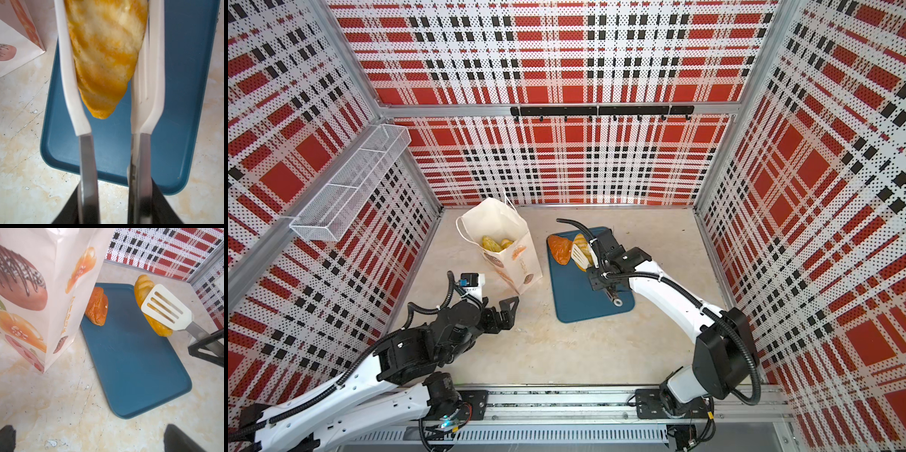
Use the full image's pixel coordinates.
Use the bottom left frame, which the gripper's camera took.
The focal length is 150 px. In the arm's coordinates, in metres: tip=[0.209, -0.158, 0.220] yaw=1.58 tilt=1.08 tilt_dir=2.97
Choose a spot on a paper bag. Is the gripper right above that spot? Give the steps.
Paper bag: pixel (21, 282)
Spot straight below the gripper: (49, 448)
Offset right in the image ~ -0.064 m
Offset up in the image ~ 0.119 m
Image right, in the arm's axes = (cos(yaw), sin(yaw)) = (cos(1.58), sin(1.58)) = (-0.009, 1.000)
Image up, in the arm's axes = (-sin(yaw), cos(yaw)) = (-1.000, -0.009)
Move = offset right * image right + offset up * image up = -0.064 * (-0.009, 1.000) + 0.119 * (-1.000, -0.009) = (-0.118, -0.065) m
Target = tip + move = (0.209, -0.158) + (-0.118, -0.065) = (0.091, -0.223) m
Distance to move = sqrt((-0.118)**2 + (-0.065)**2) = 0.135 m
Lined up (within 0.02 m)? 0.135 >= 0.02, so no
